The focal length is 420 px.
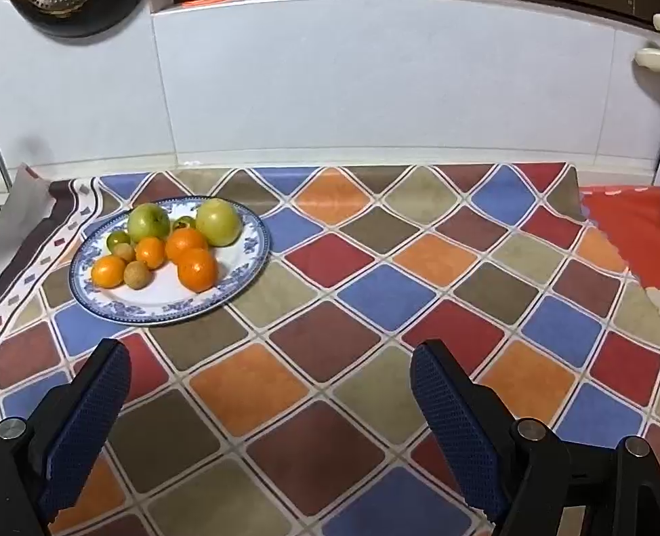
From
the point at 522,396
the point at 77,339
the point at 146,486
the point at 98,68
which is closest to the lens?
the point at 146,486

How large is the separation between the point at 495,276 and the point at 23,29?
25.68 inches

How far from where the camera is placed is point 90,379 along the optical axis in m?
0.085

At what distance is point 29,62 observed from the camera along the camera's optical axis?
40.6 cm

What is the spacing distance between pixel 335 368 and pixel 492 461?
0.252 metres

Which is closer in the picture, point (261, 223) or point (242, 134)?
point (261, 223)

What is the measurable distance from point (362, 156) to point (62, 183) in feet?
1.371

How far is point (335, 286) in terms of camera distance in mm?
395

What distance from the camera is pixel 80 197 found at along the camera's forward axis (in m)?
0.504

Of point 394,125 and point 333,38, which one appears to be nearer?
point 333,38

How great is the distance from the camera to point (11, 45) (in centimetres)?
38.5

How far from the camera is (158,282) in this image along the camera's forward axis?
1.287 feet

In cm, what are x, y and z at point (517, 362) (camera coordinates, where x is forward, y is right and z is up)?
(31.8, 15.7, -8.0)

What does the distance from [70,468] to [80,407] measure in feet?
0.048

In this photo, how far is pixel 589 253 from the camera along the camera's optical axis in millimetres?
419

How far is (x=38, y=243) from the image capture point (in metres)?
0.441

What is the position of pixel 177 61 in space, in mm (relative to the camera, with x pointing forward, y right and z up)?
(427, -176, 244)
